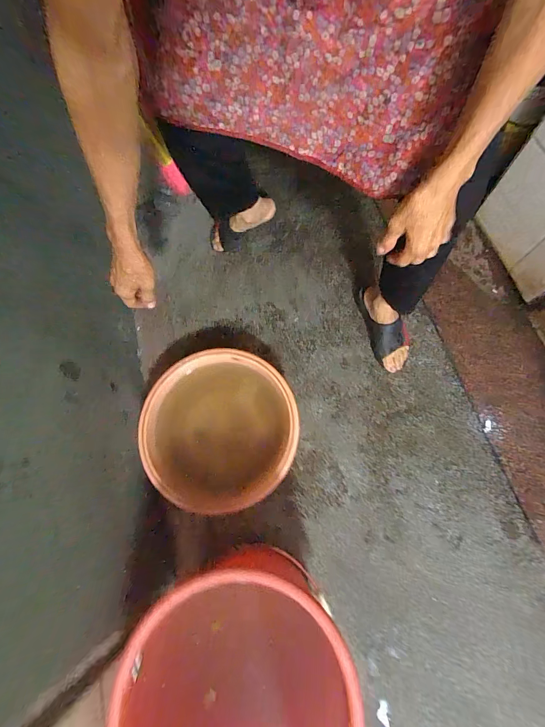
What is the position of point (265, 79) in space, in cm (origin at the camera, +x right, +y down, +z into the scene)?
(-1.0, -39.8, 45.0)

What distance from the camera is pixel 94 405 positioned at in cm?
65.8

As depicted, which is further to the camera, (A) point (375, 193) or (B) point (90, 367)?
(B) point (90, 367)

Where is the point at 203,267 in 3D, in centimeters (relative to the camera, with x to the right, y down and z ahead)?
(-21.3, -29.5, 98.5)

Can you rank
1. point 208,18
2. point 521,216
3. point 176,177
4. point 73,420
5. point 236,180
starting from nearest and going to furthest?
point 208,18 → point 73,420 → point 521,216 → point 236,180 → point 176,177

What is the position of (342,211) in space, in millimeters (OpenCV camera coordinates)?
(220, -474, 1003)

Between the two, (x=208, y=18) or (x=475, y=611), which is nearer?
(x=208, y=18)

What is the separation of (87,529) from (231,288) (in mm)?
683

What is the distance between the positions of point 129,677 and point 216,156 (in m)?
1.106

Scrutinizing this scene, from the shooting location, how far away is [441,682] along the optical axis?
0.627m

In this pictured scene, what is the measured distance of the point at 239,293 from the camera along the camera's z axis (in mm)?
953

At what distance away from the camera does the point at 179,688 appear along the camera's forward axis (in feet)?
1.466

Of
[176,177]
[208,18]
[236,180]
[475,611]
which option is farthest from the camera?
[176,177]

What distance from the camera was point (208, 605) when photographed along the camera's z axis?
1.645 ft

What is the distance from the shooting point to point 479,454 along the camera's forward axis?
759 millimetres

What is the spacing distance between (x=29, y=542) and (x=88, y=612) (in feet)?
0.510

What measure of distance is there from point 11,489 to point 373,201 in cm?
110.2

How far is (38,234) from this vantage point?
639mm

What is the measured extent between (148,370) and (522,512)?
98.0 centimetres

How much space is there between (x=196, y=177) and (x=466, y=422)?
3.154 feet

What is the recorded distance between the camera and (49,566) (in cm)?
46.8

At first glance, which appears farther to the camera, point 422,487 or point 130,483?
point 422,487

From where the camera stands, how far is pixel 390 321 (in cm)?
80.2
